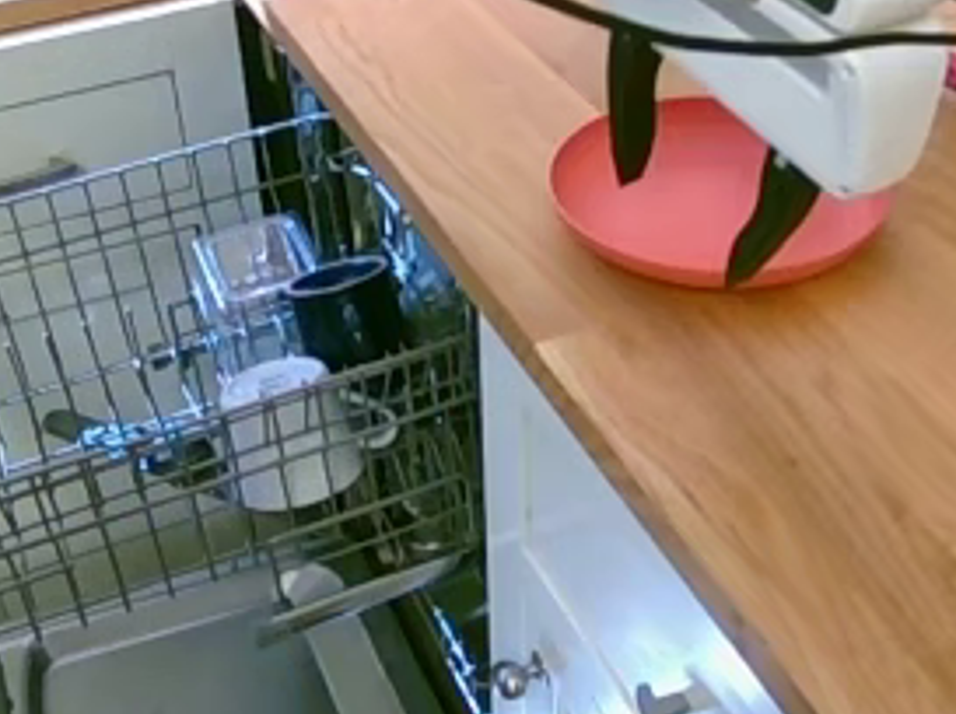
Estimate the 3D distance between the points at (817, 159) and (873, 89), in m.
0.051
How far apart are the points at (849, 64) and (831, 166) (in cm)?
5.2
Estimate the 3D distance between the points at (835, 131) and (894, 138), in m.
0.023
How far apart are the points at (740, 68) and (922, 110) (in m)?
0.079
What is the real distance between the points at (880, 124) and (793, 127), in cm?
4.6
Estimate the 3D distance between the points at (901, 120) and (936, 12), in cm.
4.3
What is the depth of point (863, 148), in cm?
52.9
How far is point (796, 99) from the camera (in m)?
0.556
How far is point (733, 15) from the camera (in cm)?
57.4
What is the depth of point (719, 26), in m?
0.583
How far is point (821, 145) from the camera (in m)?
0.552
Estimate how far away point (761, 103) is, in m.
0.575
